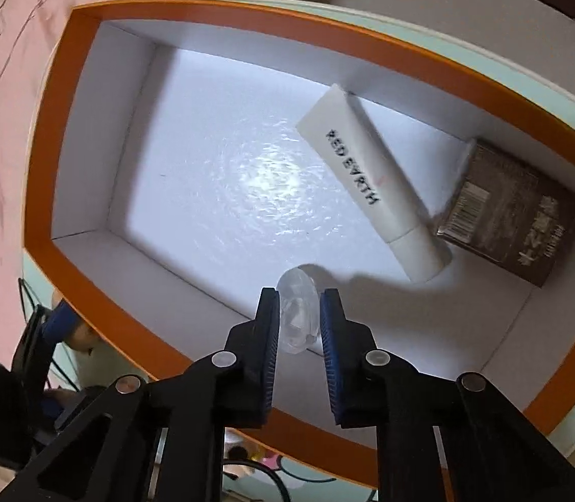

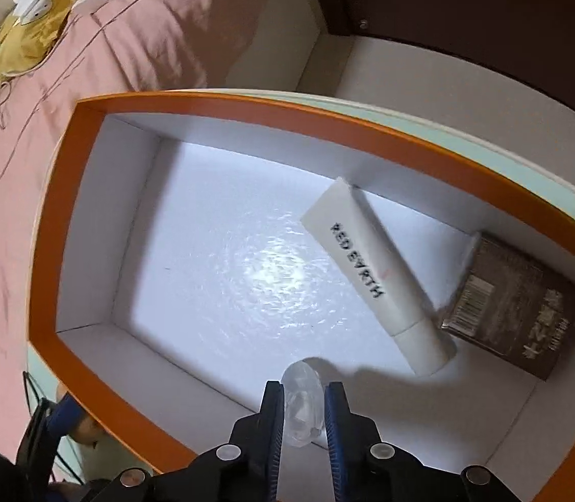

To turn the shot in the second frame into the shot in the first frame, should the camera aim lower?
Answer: yes
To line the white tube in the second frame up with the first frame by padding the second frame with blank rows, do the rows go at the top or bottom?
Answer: bottom
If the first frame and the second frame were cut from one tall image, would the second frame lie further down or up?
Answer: up
